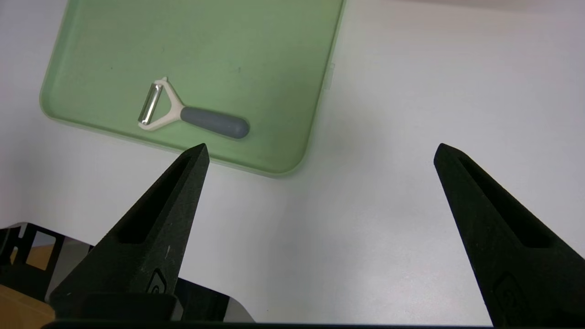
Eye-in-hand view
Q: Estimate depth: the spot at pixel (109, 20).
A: 16 inches
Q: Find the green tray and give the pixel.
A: (137, 41)
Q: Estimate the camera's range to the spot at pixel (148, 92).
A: 15 inches
